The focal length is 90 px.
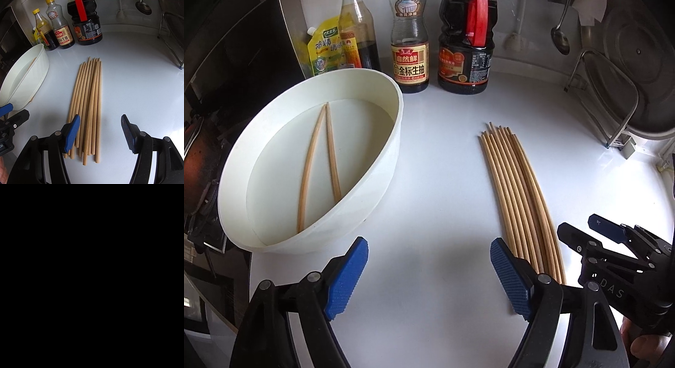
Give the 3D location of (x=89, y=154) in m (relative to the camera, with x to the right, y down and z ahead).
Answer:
(-0.006, 0.109, 0.124)

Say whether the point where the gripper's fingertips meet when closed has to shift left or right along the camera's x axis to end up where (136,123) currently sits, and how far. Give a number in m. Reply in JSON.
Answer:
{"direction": "right", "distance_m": 0.066}

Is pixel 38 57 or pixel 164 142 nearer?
pixel 164 142

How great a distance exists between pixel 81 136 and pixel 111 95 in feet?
0.327

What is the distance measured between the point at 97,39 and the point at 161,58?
0.234 meters

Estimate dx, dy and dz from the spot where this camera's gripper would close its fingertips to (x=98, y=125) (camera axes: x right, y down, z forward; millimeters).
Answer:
(-3, 17, 21)

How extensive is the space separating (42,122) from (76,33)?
1.026 feet

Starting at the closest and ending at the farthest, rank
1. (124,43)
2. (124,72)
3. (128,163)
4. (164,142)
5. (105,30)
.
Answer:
(164,142) → (128,163) → (124,72) → (124,43) → (105,30)

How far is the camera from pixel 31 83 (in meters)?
0.198

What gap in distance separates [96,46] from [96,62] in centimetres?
10.6

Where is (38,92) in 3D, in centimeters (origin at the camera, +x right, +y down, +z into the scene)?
(-17.5, -0.2, 24.2)

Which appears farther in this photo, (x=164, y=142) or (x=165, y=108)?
(x=165, y=108)

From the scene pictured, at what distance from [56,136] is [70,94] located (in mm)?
139

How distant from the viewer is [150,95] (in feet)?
0.505

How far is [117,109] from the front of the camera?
15.8cm

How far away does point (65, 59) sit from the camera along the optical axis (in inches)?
11.32

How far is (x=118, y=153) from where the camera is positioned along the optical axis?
117mm

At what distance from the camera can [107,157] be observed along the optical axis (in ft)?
0.387

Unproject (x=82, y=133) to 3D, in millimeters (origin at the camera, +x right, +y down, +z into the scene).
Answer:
(-20, 76, 147)

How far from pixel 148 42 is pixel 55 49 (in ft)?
1.370

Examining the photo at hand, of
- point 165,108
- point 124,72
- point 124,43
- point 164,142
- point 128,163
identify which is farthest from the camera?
point 124,43

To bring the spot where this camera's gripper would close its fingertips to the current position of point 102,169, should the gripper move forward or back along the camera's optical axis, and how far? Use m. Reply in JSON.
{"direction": "back", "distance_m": 0.019}

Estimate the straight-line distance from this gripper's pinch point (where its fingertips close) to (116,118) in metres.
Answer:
0.040

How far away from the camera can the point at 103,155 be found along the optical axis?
12.2 centimetres

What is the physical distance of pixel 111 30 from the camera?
0.332 meters

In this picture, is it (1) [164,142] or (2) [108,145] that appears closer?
(1) [164,142]

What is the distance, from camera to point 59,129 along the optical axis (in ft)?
0.541
